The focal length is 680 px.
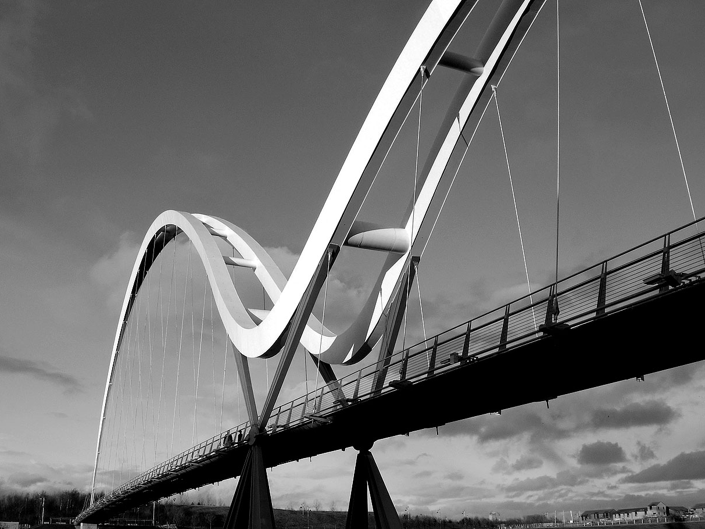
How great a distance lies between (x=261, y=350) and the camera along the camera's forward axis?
2658 cm

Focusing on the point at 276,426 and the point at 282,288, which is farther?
the point at 282,288

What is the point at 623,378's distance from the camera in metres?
14.2

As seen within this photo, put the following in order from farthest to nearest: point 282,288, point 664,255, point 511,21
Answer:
point 282,288 → point 511,21 → point 664,255

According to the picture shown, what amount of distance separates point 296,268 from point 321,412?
5094 millimetres

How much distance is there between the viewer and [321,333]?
26.8 metres

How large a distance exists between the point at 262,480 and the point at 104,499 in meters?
37.1

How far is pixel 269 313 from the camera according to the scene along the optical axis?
25.4 meters

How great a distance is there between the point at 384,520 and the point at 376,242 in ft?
28.2

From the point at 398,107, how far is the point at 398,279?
20.6 feet

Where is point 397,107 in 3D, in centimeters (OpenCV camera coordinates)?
(126, -444, 1914)

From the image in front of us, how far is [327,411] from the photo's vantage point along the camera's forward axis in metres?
20.4

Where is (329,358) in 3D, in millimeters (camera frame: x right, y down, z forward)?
(-871, 3606, 26062)

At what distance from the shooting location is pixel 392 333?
2261 cm

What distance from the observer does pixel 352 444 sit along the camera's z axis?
22.8 m

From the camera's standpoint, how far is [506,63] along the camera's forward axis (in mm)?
20190

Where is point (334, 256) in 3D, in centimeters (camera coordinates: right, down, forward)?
(-59, -27, 2203)

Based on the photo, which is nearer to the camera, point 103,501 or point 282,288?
point 282,288

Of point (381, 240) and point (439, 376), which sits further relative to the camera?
point (381, 240)

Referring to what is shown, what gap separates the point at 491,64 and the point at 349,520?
49.3 feet

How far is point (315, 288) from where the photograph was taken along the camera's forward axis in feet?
74.1

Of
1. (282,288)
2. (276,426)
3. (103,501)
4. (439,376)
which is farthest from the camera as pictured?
(103,501)

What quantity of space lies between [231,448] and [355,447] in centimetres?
712
